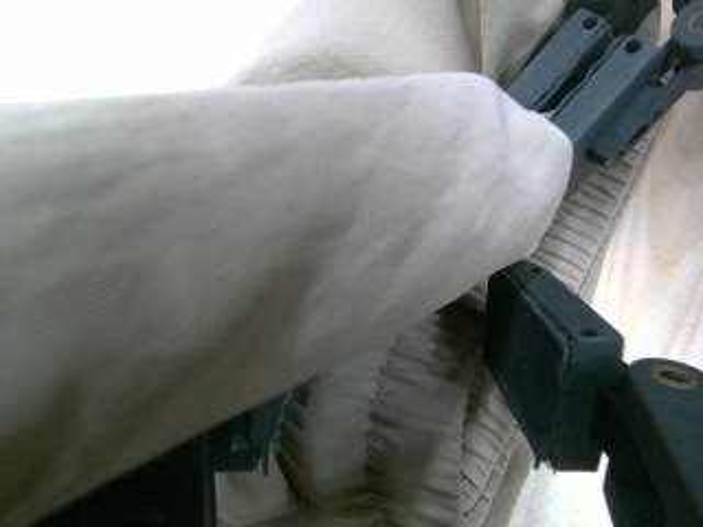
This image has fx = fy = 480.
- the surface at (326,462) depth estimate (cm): 9
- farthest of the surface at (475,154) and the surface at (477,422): surface at (477,422)
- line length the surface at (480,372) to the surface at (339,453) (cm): 3
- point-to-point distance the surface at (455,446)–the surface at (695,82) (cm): 9
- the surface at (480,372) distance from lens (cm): 10
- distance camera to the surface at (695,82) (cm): 10
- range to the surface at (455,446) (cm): 9
